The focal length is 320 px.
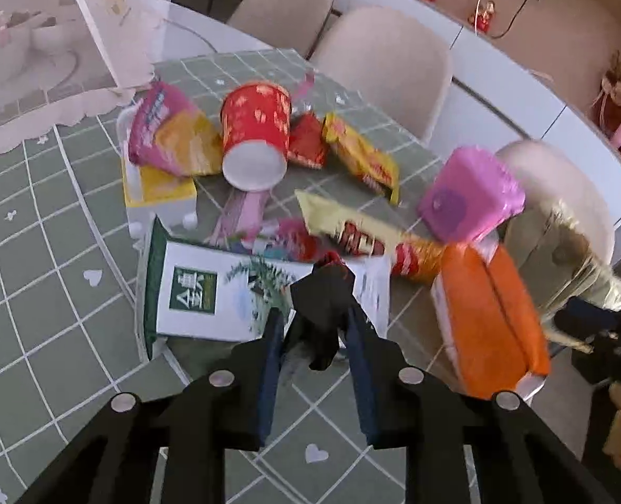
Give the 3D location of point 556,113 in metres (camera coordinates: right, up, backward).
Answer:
(0.773, 0.426, -0.724)

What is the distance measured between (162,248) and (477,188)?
264mm

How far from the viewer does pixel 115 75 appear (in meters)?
0.291

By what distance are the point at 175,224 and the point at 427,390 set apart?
0.707 feet

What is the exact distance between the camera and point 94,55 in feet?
1.123

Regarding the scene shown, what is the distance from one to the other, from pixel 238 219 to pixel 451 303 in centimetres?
17.7

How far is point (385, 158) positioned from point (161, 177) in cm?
24.3

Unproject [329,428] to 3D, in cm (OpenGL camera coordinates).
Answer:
(1.2, -11.4, -18.7)

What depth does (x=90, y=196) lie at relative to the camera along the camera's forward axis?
22.0 centimetres

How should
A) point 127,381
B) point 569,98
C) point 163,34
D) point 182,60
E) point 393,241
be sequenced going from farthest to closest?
point 569,98, point 163,34, point 182,60, point 393,241, point 127,381

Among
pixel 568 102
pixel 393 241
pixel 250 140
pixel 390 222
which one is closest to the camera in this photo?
pixel 250 140

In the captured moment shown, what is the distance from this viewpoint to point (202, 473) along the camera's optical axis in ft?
0.155

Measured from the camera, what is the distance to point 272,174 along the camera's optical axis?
24.8 cm

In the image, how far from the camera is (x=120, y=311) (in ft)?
0.597

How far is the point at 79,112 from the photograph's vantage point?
0.262m

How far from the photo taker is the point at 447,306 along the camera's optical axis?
22.7cm

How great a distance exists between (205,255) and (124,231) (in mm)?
89

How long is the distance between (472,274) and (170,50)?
52.3cm

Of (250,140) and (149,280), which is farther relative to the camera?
(250,140)

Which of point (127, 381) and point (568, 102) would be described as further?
point (568, 102)

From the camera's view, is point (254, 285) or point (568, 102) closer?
point (254, 285)

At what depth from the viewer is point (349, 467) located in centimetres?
17.3

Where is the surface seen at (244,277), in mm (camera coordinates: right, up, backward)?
(-39, -15, -186)
